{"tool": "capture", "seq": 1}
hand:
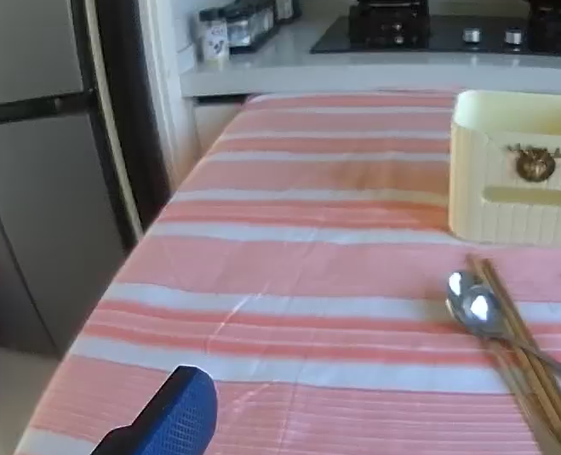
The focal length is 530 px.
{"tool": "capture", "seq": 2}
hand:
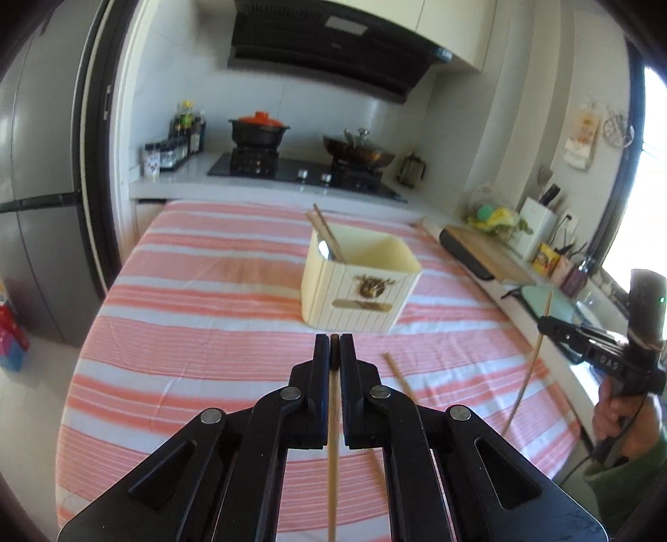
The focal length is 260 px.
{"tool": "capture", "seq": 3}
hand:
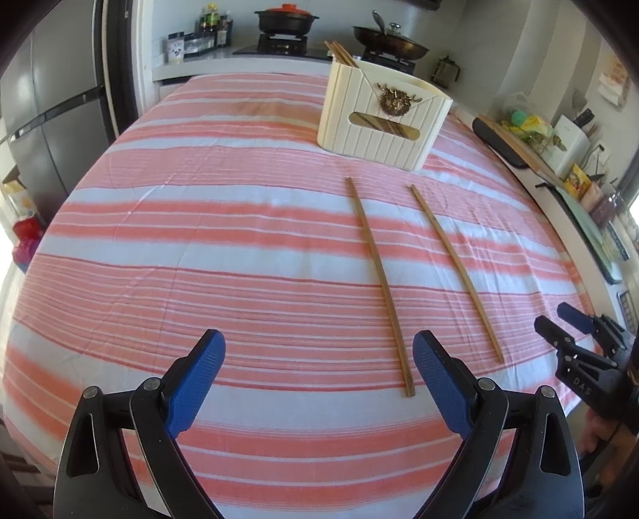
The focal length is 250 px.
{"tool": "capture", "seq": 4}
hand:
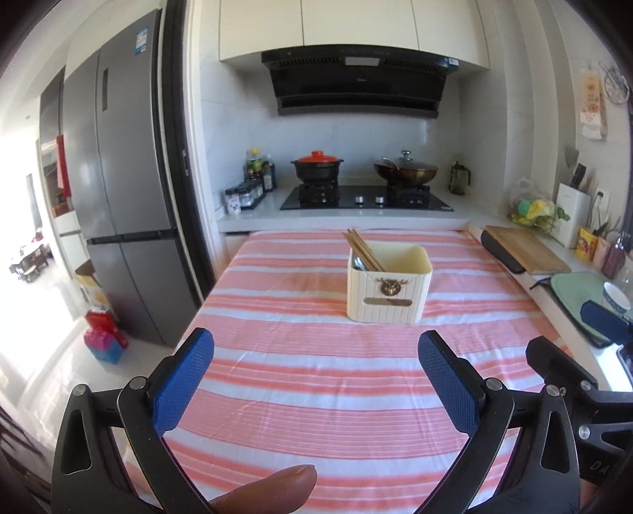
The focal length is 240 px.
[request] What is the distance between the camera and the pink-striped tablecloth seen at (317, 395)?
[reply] 345 mm
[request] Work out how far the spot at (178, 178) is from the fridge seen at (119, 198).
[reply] 408 mm
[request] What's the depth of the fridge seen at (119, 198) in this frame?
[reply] 838 mm
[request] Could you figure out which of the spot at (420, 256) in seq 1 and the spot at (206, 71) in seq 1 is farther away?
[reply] the spot at (206, 71) in seq 1
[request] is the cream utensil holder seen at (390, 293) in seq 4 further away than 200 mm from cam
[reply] yes
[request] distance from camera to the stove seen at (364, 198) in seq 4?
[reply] 1090 mm
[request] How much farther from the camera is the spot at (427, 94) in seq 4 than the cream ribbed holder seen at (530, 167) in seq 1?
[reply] 499 mm
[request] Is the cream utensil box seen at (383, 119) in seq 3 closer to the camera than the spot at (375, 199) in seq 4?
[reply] yes
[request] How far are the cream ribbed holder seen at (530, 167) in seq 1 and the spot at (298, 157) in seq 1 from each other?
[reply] 349 mm
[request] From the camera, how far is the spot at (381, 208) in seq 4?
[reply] 956 mm
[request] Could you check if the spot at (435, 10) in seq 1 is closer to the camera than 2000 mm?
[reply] yes
